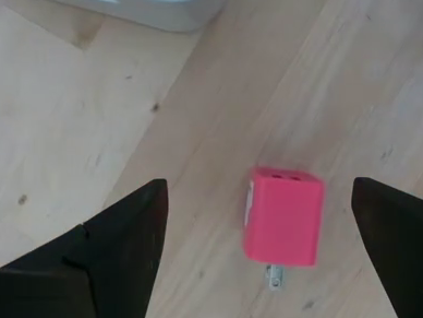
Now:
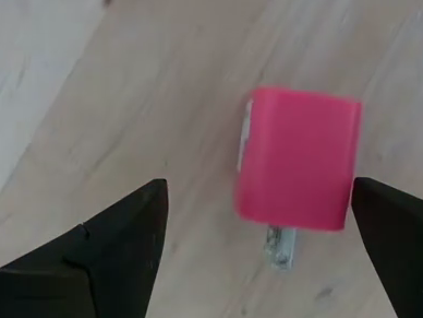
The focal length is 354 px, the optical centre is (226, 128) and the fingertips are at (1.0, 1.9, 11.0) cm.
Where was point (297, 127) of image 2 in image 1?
[281, 200]
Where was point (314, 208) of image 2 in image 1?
[295, 250]
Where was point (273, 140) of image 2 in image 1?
[266, 209]
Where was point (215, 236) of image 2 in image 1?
[229, 269]
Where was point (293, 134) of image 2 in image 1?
[279, 204]
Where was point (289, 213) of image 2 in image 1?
[279, 254]
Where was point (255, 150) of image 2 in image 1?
[256, 212]
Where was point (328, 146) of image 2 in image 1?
[302, 212]
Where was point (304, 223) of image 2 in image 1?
[289, 260]
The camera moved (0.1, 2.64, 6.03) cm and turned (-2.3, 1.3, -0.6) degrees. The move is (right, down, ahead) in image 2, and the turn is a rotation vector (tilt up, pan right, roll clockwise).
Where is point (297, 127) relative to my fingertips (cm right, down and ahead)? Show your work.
Match in image 1: (281, 200)
Lens distortion: small
Without the rotation = (281, 200) rotated by (2.3, -1.3, 0.6) degrees = (272, 186)
Disparity in y = 186 - 127 = 59 px
Pixels from centre = 186 - 128 = 58 px
Depth = (focal length * move down - pixels from centre * move ahead) / disparity = (354 * 2.64 - 58 * 6.03) / 59 = (934.56 - 349.74) / 59 = 584.82 / 59 = 9.9 cm
Right of the camera = (x - centre x) * depth / focal length = (297 - 226) * 9.9 / 354 = 2.0 cm
Down from the camera = (y - centre y) * depth / focal length = (127 - 128) * 9.9 / 354 = 0.0 cm
From the fingertips = (right, down, depth) - fingertips = (2.0, 0.0, 9.9) - (1.0, 1.9, 11.0) = (1.0, -1.9, -1.1) cm
Between the fingers? no
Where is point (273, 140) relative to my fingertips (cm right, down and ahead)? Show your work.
Match in image 1: (266, 209)
Lens distortion: small
Without the rotation = (266, 209) rotated by (2.3, -1.3, 0.6) degrees = (257, 194)
Disparity in y = 194 - 140 = 54 px
Pixels from centre = 194 - 128 = 66 px
Depth = (focal length * move down - pixels from centre * move ahead) / disparity = (354 * 2.64 - 66 * 6.03) / 54 = (934.56 - 397.98) / 54 = 536.58 / 54 = 9.9 cm
Right of the camera = (x - centre x) * depth / focal length = (273 - 226) * 9.9 / 354 = 1.3 cm
Down from the camera = (y - centre y) * depth / focal length = (140 - 128) * 9.9 / 354 = 0.3 cm
From the fingertips = (right, down, depth) - fingertips = (1.3, 0.3, 9.9) - (1.0, 1.9, 11.0) = (0.3, -1.6, -1.1) cm
Between the fingers? no
